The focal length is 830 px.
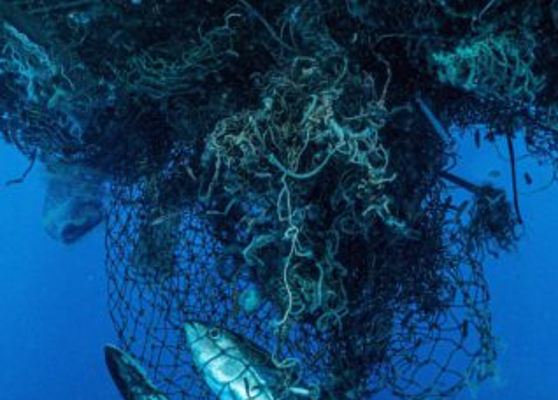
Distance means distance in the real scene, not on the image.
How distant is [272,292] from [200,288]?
0.41 meters

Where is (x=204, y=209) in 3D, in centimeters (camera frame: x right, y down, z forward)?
(-32, 4, 355)

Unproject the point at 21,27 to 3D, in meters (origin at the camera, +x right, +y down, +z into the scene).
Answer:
(-1.09, -0.73, 3.47)

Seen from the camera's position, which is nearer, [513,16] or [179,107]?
[513,16]

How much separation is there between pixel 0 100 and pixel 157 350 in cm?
156

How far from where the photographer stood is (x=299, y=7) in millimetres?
3096

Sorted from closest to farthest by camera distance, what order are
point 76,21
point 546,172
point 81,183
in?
1. point 76,21
2. point 81,183
3. point 546,172

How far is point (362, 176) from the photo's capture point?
292 cm

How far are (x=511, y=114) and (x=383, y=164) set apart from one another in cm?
80

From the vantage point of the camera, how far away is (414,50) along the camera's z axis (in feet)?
10.4

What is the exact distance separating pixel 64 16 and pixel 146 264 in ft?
3.57

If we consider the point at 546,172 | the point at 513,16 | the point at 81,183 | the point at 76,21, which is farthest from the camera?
the point at 546,172

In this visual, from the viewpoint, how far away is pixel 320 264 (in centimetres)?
298

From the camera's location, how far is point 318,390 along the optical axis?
3131 millimetres

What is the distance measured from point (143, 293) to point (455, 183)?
5.01 feet

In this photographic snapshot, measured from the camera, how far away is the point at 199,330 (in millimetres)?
3237

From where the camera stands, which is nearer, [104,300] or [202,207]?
[202,207]

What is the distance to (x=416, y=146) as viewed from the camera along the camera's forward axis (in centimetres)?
358

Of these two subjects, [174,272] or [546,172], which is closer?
[174,272]

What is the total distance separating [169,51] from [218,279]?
0.96 meters

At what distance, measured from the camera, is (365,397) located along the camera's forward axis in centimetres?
346

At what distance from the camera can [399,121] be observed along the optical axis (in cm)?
348

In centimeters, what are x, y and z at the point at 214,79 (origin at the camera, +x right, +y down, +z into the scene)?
(-27, -51, 349)
